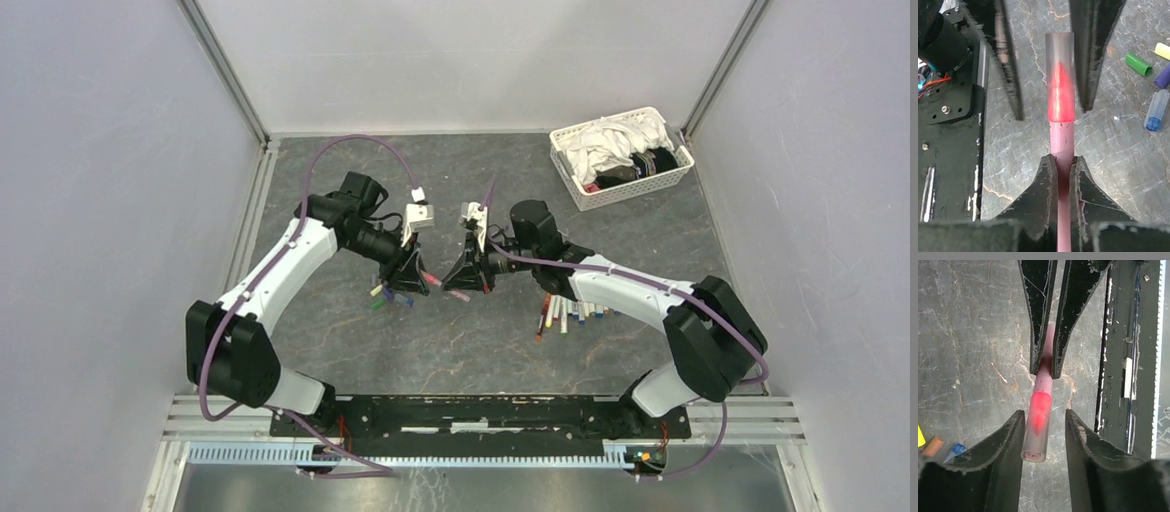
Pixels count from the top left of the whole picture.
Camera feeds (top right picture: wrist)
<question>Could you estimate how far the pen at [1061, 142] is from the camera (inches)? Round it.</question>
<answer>5</answer>
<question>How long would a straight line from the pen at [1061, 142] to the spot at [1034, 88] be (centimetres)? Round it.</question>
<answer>26</answer>
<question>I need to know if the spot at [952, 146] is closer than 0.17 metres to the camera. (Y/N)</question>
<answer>N</answer>
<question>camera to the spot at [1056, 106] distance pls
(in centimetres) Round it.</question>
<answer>14</answer>
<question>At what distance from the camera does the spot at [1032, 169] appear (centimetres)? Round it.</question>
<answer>35</answer>
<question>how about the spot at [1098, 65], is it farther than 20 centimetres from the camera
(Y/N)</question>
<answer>N</answer>
